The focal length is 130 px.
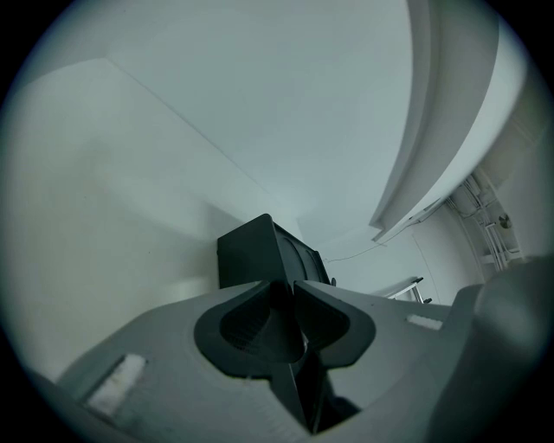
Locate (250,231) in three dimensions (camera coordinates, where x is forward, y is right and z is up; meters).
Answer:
(0.126, -0.026, -0.012)

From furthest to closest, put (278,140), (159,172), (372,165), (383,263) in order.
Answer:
(383,263)
(372,165)
(278,140)
(159,172)

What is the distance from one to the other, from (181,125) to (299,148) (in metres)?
0.252

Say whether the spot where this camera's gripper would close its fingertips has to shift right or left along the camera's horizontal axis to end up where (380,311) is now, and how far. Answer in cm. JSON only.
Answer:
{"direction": "right", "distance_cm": 4.3}

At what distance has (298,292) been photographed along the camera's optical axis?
91 mm

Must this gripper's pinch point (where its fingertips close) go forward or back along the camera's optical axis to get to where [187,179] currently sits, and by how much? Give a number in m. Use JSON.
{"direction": "forward", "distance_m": 0.031}

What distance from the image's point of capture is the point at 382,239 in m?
1.503

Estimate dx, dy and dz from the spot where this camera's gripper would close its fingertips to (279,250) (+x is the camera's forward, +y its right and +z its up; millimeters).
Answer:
(1, -6, 27)

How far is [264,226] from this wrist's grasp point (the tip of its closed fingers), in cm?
5.3

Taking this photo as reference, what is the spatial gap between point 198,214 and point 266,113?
217mm

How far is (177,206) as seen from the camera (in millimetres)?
117

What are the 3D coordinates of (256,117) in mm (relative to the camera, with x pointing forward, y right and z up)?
(208, -39, 193)

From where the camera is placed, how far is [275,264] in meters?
0.107

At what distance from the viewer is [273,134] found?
24.9 cm

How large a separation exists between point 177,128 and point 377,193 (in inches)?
35.50

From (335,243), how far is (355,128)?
1429 mm

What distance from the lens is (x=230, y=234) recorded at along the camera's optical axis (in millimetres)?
139

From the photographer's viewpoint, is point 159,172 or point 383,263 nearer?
point 159,172

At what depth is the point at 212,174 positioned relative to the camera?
19.1cm

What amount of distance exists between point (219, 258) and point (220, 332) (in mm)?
101

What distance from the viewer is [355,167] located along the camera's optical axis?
1.349 ft

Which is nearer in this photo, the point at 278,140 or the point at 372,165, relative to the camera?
the point at 278,140

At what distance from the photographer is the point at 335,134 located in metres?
0.281

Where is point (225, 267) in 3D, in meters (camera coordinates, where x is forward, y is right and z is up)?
(0.123, -0.053, -0.049)

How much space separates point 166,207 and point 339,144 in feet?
1.305

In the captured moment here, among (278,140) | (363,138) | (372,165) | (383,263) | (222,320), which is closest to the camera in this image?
(222,320)
